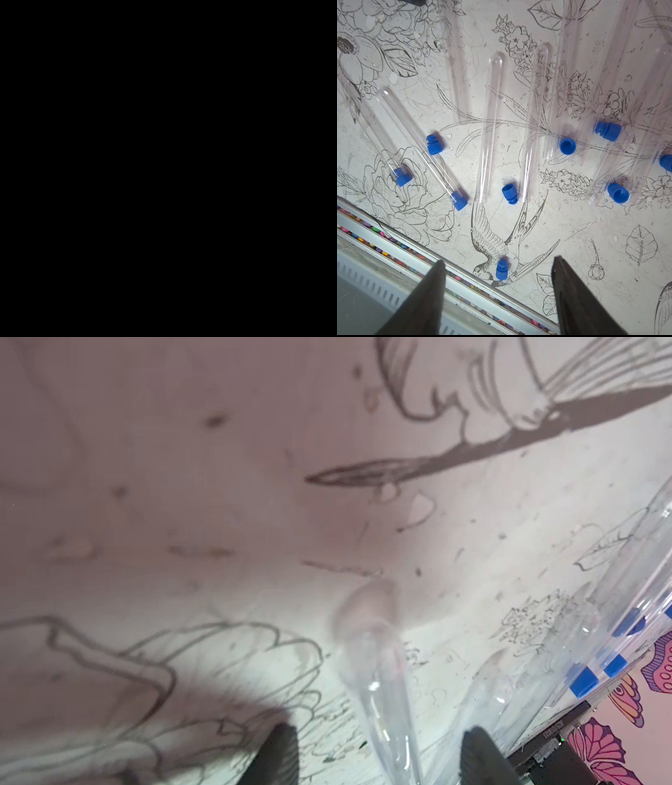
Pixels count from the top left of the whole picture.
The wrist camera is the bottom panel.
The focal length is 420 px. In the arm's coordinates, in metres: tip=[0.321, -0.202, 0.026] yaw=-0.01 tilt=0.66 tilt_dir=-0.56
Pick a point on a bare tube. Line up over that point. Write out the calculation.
Bare tube: pixel (378, 684)
Going straight down, the gripper lands at: (355, 699)
Gap right in the image: about 0.006 m
Gap up in the image: about 0.002 m
Image right, in the arm's axes = (cos(yaw), sin(yaw)) = (cos(-0.01), sin(-0.01)) = (1.000, -0.010)
Image up, in the arm's axes = (-sin(yaw), cos(yaw)) = (0.010, 1.000)
Move = gap right * image right + gap up * image up = 0.006 * (1.000, -0.010) + 0.002 * (0.010, 1.000) = (0.006, 0.002) m
Target = tip + move = (0.321, -0.202) + (0.006, 0.002) = (0.327, -0.200) m
Distance to move = sqrt(0.006^2 + 0.002^2) = 0.006 m
Already lined up (within 0.02 m)? 0.006 < 0.02, so yes
